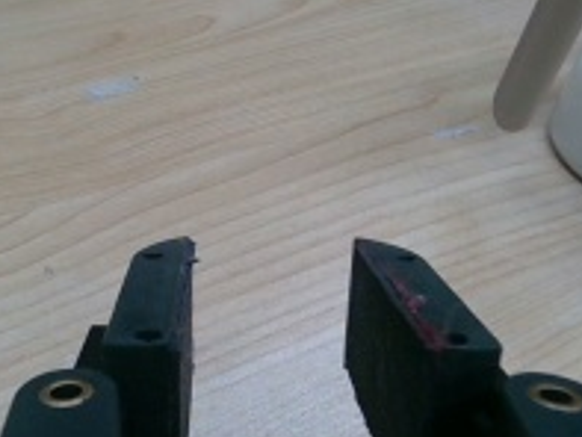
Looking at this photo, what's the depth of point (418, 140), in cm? The depth is 23.4 centimetres.
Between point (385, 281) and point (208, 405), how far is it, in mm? About 73 millimetres apart.
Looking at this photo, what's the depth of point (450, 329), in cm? Somewhere near 7.7 centimetres.
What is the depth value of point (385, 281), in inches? About 3.5 inches from the camera.
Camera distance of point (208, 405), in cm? 14.4 centimetres.
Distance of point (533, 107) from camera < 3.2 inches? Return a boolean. False
